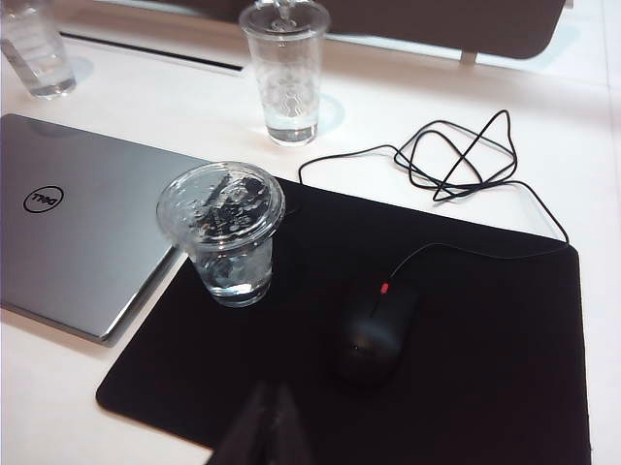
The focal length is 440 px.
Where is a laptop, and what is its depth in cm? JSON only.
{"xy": [79, 223], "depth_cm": 45.0}
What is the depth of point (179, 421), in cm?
33.5
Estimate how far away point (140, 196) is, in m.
0.475
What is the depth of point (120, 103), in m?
0.628
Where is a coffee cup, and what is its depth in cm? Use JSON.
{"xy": [225, 237], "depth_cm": 31.7}
